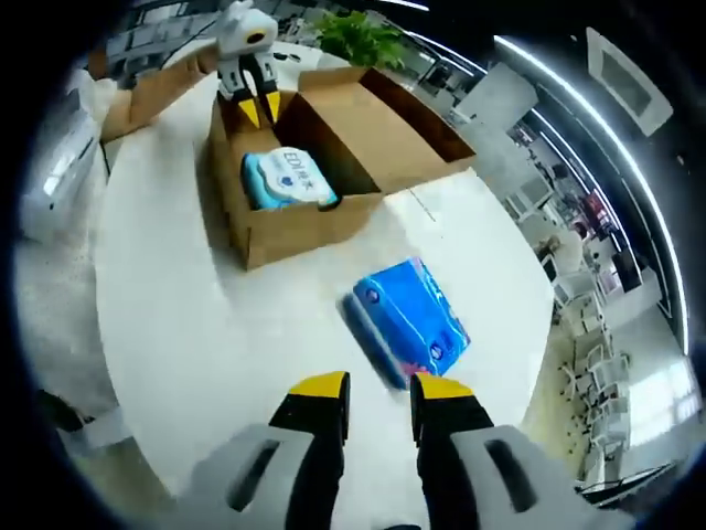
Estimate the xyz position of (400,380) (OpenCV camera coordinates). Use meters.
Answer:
(0.031, 0.122, 0.233)

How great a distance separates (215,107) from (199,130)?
10.0cm

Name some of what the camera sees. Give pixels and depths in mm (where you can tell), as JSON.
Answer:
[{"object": "potted plant", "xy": [359, 39]}, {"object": "box", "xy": [292, 225], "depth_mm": 208}, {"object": "table", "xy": [200, 331], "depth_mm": 165}, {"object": "darker blue soft pack", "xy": [408, 319], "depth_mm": 227}]

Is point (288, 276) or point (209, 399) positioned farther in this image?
point (288, 276)

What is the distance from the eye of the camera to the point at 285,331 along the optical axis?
0.700 ft

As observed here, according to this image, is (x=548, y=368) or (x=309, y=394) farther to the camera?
(x=548, y=368)

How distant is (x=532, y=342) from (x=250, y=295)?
607 mm

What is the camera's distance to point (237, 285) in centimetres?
20.9

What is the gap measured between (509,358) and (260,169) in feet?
1.707

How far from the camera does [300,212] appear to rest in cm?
19.7

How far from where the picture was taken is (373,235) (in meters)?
0.351

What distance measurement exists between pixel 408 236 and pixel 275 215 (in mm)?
259

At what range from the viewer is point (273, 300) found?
22.3cm

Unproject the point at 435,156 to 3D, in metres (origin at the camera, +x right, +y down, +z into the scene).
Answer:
(0.094, -0.169, 0.309)

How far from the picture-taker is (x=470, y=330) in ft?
1.170

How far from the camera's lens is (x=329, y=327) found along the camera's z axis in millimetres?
242

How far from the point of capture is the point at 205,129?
0.282 metres

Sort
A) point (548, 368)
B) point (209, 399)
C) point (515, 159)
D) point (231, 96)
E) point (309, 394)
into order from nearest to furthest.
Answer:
point (309, 394)
point (209, 399)
point (231, 96)
point (515, 159)
point (548, 368)
